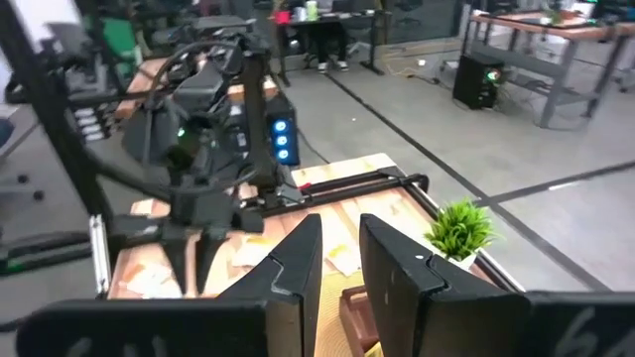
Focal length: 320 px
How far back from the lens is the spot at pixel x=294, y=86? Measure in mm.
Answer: It's roughly 4362 mm from the lens.
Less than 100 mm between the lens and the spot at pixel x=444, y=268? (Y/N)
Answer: Y
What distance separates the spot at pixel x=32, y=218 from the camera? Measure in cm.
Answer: The camera is 211.8 cm from the spot at pixel x=32, y=218.
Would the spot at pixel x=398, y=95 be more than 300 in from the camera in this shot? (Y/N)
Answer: N
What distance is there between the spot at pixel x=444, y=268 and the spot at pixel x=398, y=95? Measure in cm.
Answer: About 409.1 cm apart.
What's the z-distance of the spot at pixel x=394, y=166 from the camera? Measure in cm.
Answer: The camera is 95.1 cm from the spot at pixel x=394, y=166.
